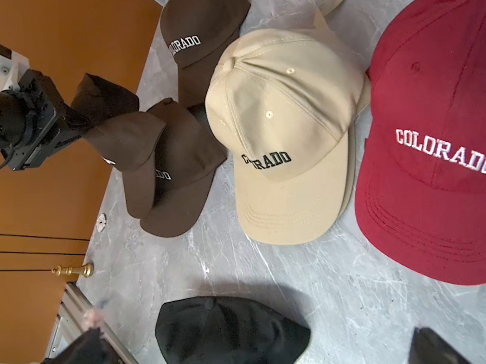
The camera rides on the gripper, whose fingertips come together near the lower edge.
In this image, the beige cap at pixel column 286, row 93 sits on the gripper's right.
The gripper's remaining advance to be level with the beige cap at pixel column 286, row 93 is 27.9 centimetres.
The TCP must translate sideways to align with the plain black fabric baseball cap at pixel column 230, row 346, by 3.1 centimetres to the left.
In end-effector coordinates, the vertical delta from the gripper's pointing axis to the beige cap at pixel column 286, row 93 is 0.5 centimetres up.
Aligning the TCP with the brown COLORADO cap at pixel column 125, row 137 requires a shift to the left.
The plain black fabric baseball cap at pixel column 230, row 346 lies ahead of the gripper tips, along the gripper axis, by 17.0 centimetres.
